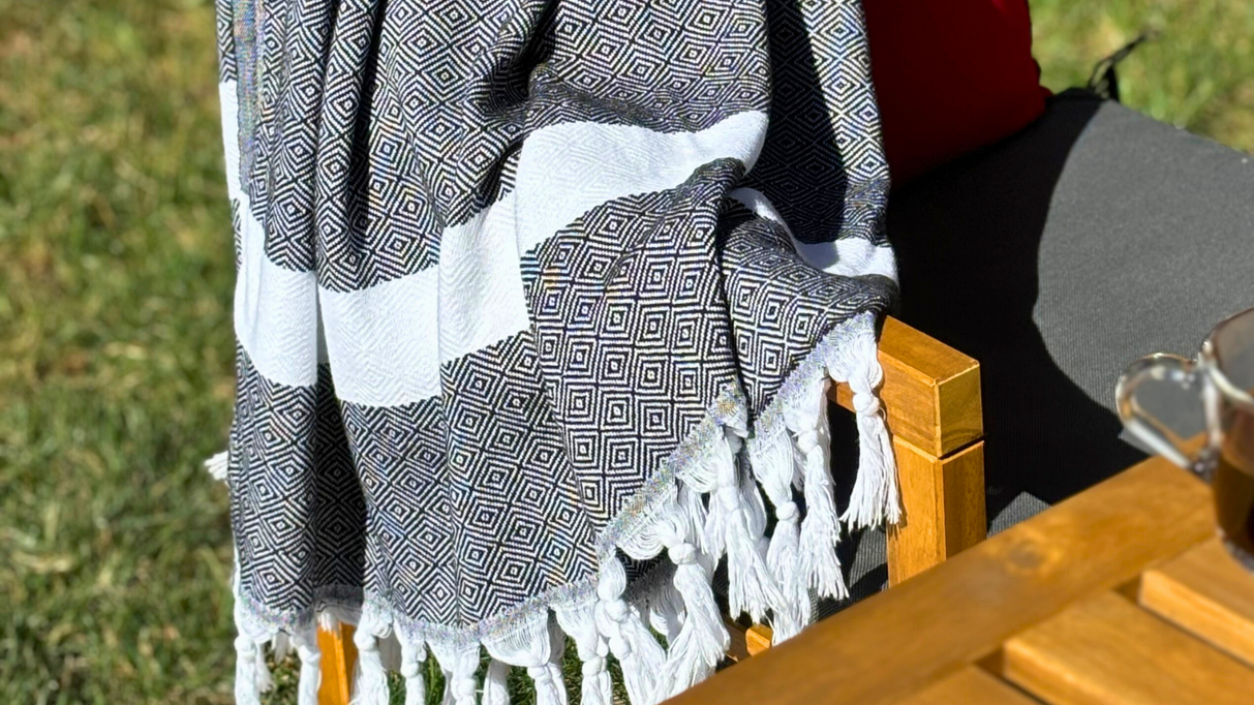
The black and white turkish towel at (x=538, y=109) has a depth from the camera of 1.56 meters.
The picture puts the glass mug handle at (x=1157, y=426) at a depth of 1.21 meters.
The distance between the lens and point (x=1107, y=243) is 1.73 meters.
